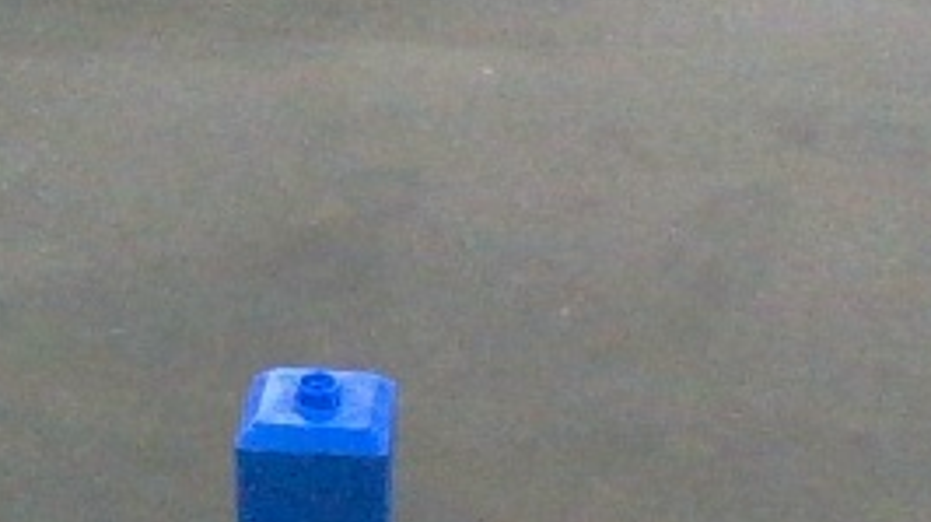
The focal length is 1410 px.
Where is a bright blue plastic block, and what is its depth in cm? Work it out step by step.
Pixel: (320, 422)
Opposite edges: (238, 500), (388, 504)
Apparent span = √((388 − 238)² + (504 − 500)²) = 150 px
Real span ≈ 4.4 cm
Depth = focal length × real span ÷ apparent span = 1410 × 4.4 ÷ 150 = 41.4 cm
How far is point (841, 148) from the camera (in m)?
0.901
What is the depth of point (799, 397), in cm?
59.6
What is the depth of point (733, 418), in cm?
57.7
